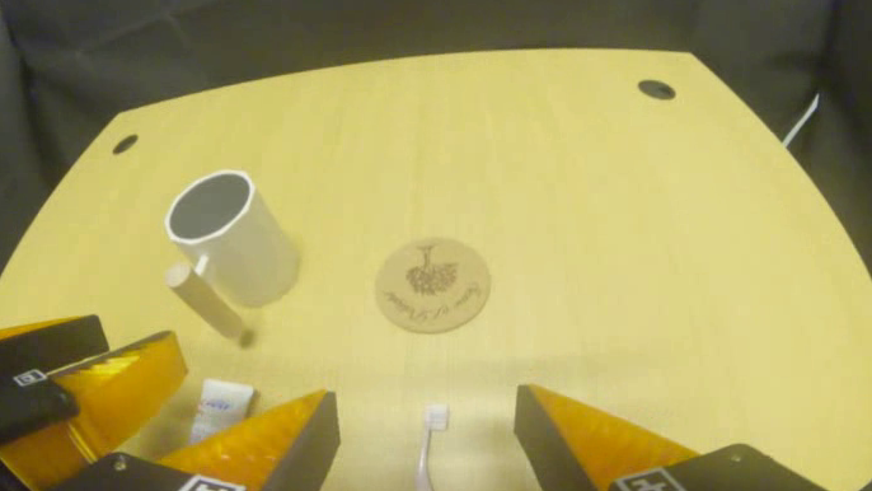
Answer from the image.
> If a printed copy of the photo were rotated by 180 degrees twice, where would the cup be, left or right?
left
> To get the cup more centred, should the arm rotate the camera a bit left?
yes
